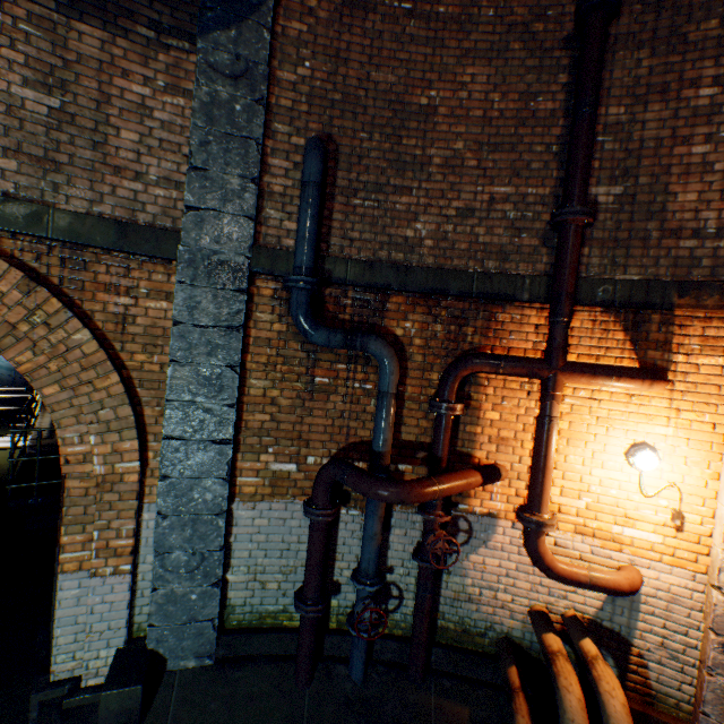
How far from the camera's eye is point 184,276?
3.57 m

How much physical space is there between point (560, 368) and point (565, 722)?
289cm

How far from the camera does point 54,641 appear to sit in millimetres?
3578

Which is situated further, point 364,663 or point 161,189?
point 364,663

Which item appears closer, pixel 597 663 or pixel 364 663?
pixel 597 663

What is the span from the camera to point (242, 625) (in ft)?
13.4

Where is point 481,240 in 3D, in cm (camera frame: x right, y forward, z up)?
(133, 405, 136)

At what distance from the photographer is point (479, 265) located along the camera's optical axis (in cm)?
405

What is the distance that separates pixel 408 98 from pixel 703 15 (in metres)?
2.88

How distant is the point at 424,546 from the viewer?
152 inches

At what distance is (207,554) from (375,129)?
4.94 meters

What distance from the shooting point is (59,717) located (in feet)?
10.9

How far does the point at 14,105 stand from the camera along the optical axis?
3.12 m

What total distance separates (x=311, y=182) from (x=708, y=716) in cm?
620

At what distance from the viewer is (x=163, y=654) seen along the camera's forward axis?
372 centimetres

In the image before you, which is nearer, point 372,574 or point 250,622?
point 372,574

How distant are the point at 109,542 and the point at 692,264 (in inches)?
250

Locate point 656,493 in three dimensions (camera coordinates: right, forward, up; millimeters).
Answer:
(2961, 3637, -1324)

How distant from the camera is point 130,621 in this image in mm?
3771

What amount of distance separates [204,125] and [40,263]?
1.99 m

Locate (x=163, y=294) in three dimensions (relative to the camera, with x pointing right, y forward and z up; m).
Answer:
(-2.02, 3.69, 0.69)
